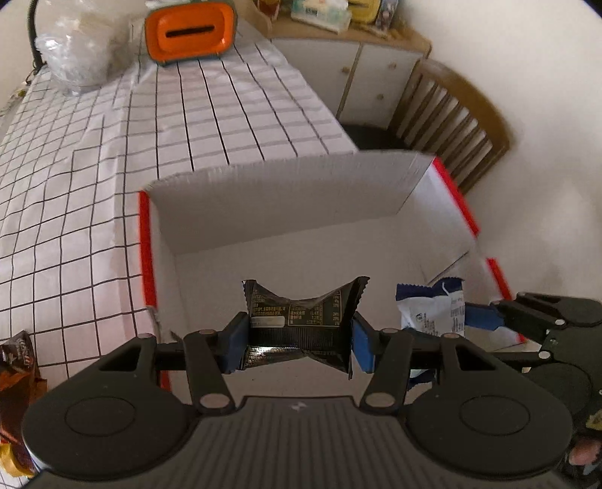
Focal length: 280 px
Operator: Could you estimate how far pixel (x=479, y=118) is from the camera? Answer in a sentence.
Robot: The camera is separated from pixel (x=479, y=118) by 64.3 cm.
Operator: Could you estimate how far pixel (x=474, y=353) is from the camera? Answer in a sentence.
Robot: The camera is separated from pixel (x=474, y=353) by 7.6 cm.
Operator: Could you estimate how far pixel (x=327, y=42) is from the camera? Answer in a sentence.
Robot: The camera is separated from pixel (x=327, y=42) by 62.3 cm.
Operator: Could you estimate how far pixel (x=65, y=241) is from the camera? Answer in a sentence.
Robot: The camera is separated from pixel (x=65, y=241) by 25.5 cm.
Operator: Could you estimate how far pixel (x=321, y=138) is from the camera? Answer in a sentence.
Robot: The camera is separated from pixel (x=321, y=138) by 39.9 cm.
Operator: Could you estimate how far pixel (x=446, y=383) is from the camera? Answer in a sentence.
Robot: The camera is separated from pixel (x=446, y=383) by 6.2 cm.
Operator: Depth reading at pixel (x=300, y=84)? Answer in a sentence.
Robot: Relative to the camera, pixel (x=300, y=84) sits at a depth of 47.1 cm.
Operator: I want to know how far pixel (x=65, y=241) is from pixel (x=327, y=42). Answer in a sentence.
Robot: The distance of pixel (x=65, y=241) from pixel (x=327, y=42) is about 76.7 cm.
